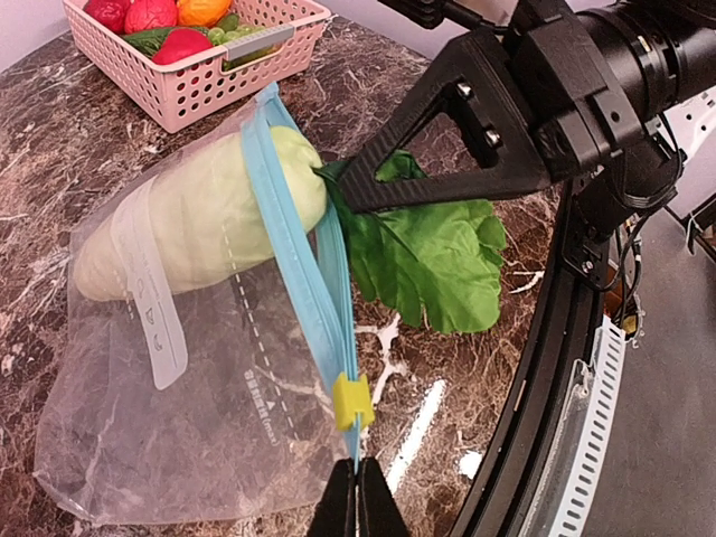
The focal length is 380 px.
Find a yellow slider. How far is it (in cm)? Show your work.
Position in the image: (351, 401)
Edges: (333, 402), (370, 402)
Span in the image = 370 - 333 = 37 px
Actual span ≈ 1.0 cm
Distance from the camera = focal length × actual span / span in the image = 380 × 1.0 / 37 = 10.3 cm
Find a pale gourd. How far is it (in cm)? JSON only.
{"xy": [190, 218], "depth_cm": 14.7}
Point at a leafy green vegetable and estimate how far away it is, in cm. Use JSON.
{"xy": [431, 252], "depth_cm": 14.3}
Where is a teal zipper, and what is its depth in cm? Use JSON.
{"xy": [293, 257], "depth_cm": 12.6}
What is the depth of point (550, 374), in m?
0.298
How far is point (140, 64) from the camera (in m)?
0.266
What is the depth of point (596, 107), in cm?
9.3
